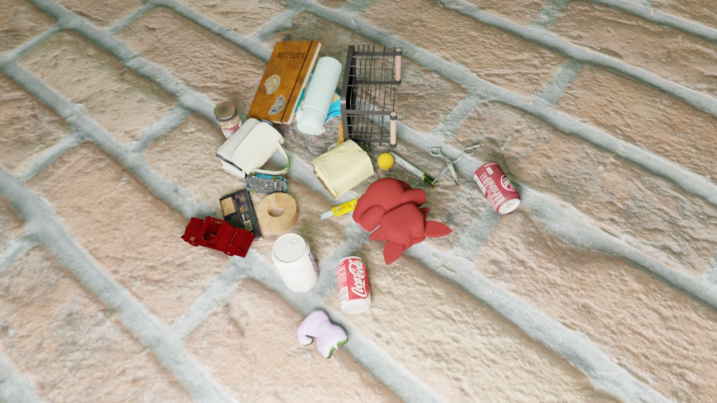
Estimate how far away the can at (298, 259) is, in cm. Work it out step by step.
Endpoints: (283, 235), (307, 291)
True span: about 12.7 cm
Span in the image = sqrt((307 - 283)^2 + (291 - 235)^2) = 61 px
Focal length: about 510 px
Distance = focal length * true span / span in the image = 510 * 12.7 / 61 = 106.2 cm
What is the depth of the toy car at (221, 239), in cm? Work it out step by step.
Endpoints: (185, 227), (250, 245)
True span: about 15.1 cm
Span in the image = sqrt((250 - 185)^2 + (245 - 227)^2) = 67 px
Distance = focal length * true span / span in the image = 510 * 15.1 / 67 = 114.9 cm
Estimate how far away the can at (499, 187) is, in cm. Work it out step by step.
Endpoints: (481, 165), (512, 210)
True span: about 12.3 cm
Span in the image = sqrt((512 - 481)^2 + (210 - 165)^2) = 55 px
Distance = focal length * true span / span in the image = 510 * 12.3 / 55 = 114.1 cm
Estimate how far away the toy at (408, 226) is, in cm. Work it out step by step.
Endpoints: (373, 182), (417, 243)
True span: about 16.2 cm
Span in the image = sqrt((417 - 373)^2 + (243 - 182)^2) = 75 px
Distance = focal length * true span / span in the image = 510 * 16.2 / 75 = 110.2 cm
